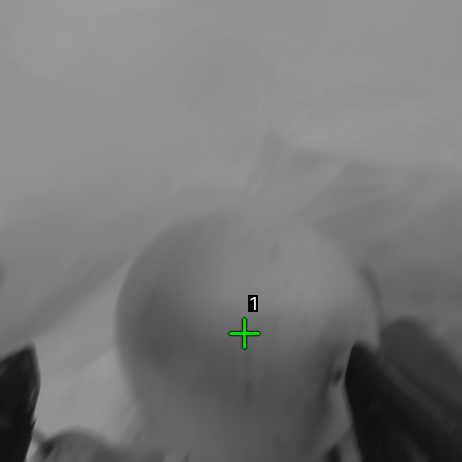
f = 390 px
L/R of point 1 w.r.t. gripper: right
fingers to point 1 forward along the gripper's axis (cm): 1.3
